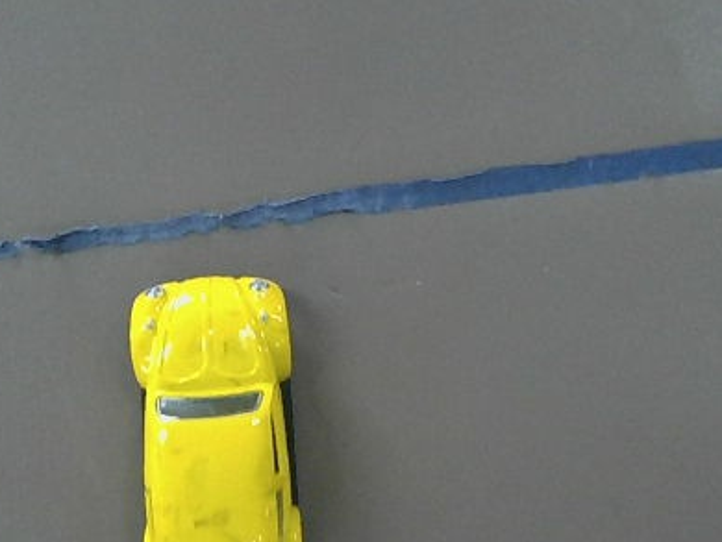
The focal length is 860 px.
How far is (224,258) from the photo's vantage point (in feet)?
0.91

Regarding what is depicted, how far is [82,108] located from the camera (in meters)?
0.28

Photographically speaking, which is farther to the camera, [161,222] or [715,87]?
[715,87]

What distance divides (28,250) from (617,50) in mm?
205

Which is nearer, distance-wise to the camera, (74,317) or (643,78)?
(74,317)

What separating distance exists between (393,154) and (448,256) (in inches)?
1.50

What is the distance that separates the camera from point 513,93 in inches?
11.44

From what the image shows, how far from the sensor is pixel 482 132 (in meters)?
0.29

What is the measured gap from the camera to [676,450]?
0.28m

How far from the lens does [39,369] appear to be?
26.8 cm

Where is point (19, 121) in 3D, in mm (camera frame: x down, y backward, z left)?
(-49, -276, 112)

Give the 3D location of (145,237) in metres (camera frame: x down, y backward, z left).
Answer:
(-0.011, -0.275, 0.070)

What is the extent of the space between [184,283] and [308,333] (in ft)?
0.14

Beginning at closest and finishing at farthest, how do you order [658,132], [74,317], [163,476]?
[163,476] → [74,317] → [658,132]

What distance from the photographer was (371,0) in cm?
29.0

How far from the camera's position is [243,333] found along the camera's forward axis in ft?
0.82

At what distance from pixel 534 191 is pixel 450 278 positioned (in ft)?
0.13

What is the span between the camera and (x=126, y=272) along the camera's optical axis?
0.897 ft

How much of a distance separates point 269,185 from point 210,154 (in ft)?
0.07

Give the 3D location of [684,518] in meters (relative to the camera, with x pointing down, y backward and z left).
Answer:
(0.079, -0.280, -0.102)

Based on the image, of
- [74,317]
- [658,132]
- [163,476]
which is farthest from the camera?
[658,132]

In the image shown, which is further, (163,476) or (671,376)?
(671,376)

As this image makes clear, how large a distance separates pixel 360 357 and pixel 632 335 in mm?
88
